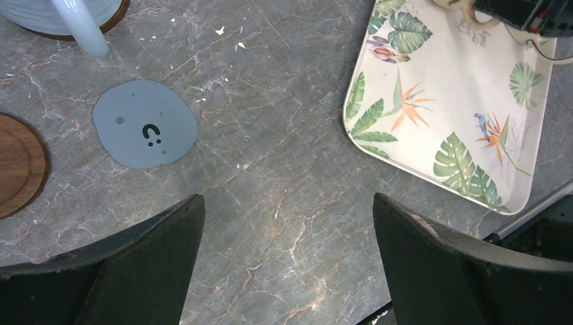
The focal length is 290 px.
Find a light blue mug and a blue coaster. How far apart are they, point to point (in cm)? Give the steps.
Light blue mug: pixel (80, 22), depth ≈ 19.1 cm
Blue coaster: pixel (144, 118), depth ≈ 27.0 cm
Gap across the image ≈ 5.1 cm
Depth gap = 27.0 - 19.1 = 7.9 cm
Distance = √(gap across the image² + depth gap²) = √(5.1² + 7.9²) = 9.4 cm
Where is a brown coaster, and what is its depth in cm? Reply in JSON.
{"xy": [24, 162], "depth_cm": 23.6}
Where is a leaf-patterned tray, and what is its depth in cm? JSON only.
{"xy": [444, 106], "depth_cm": 38.1}
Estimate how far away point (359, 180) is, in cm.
34.0
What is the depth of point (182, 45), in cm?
28.9
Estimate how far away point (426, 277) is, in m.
0.090
